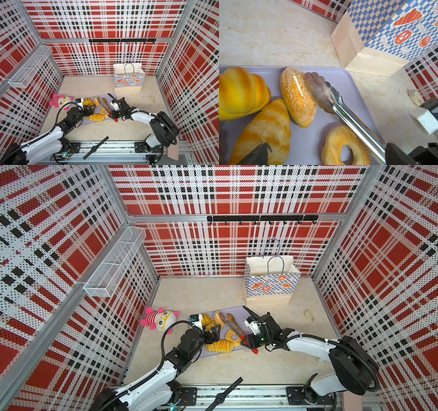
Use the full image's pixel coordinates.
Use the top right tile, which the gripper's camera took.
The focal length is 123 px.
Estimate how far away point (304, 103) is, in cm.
20.6
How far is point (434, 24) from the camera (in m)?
0.332
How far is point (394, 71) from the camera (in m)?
0.513
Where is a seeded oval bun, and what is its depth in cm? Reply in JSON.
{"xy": [297, 97], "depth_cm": 20.2}
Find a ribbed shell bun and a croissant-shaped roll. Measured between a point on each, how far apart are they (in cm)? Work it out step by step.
Ribbed shell bun: at (230, 93), depth ≈ 15.2 cm
Croissant-shaped roll: at (266, 133), depth ≈ 15.7 cm
Offset across the image ≈ 6.3 cm
Depth offset = 15.7 − 15.2 = 0.5 cm
Straight-line distance = √(offset across the image² + depth offset²) = √(6.3² + 0.5²) = 6.3 cm
